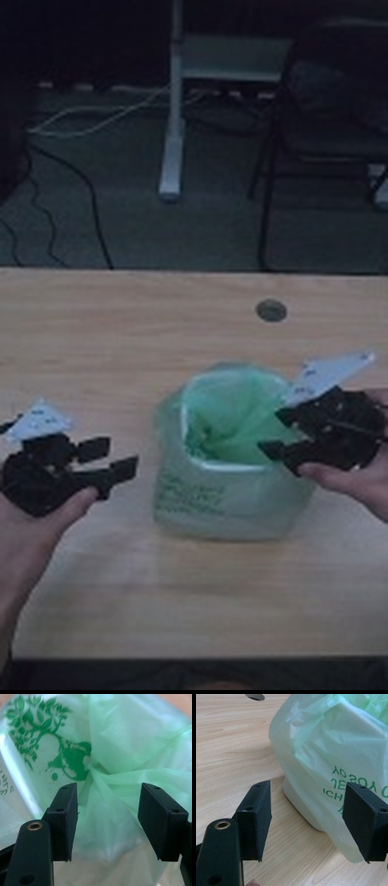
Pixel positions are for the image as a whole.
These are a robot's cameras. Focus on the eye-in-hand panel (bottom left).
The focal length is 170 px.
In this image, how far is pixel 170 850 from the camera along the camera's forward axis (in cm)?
7.7

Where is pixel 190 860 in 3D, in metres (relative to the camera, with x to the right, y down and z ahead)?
(0.037, 0.028, 0.069)

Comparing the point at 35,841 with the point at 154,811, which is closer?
the point at 35,841

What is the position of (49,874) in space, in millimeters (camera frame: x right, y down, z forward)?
(-13, 23, 48)

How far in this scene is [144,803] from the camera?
97 millimetres

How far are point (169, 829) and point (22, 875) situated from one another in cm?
5.8

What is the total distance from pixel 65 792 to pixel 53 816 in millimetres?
22

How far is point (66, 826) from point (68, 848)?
0.036 feet

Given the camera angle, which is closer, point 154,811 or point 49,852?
point 49,852

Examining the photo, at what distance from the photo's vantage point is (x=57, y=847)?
0.249ft

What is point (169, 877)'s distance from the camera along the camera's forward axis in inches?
9.62

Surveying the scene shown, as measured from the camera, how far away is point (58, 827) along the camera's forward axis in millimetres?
74

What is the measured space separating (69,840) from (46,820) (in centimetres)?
1.4

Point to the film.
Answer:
[102,769]

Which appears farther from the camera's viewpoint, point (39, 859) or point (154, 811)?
point (154, 811)

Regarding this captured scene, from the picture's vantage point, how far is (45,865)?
5.1 centimetres

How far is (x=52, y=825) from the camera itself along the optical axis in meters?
0.074

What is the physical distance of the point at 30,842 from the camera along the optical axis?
60mm
